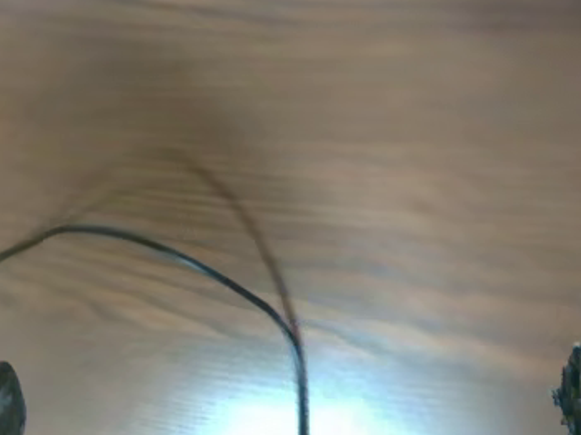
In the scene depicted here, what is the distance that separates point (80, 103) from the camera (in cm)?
37.1

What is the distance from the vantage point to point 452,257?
0.310 meters

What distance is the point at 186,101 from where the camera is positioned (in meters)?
0.350

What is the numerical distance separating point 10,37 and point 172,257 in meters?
0.205

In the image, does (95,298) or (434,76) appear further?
(95,298)

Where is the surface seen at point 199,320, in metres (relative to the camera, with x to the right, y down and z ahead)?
(-0.060, 0.067, 0.351)

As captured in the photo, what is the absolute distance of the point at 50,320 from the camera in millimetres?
379

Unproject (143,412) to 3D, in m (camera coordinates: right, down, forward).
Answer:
(-0.100, 0.133, 0.362)

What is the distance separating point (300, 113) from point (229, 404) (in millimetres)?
191

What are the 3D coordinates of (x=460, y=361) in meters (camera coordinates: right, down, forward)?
(0.097, 0.083, 0.310)

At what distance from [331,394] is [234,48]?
0.737ft

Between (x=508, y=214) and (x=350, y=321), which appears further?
(x=350, y=321)

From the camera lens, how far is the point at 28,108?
1.252 ft

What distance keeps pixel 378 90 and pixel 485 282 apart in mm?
127

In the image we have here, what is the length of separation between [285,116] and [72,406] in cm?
25.2

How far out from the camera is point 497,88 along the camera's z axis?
11.92 inches

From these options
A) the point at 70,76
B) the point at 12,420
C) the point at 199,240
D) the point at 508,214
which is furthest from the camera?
the point at 70,76

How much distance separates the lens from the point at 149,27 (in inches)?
14.03

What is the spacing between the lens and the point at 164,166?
1.165 feet

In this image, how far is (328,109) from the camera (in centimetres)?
32.7

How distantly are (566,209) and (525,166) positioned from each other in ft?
0.104

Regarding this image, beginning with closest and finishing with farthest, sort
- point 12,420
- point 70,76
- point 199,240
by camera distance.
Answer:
point 12,420
point 199,240
point 70,76

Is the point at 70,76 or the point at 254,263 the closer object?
the point at 254,263
